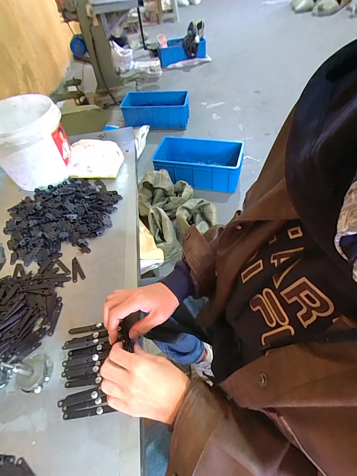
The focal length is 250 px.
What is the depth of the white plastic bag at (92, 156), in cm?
61.2
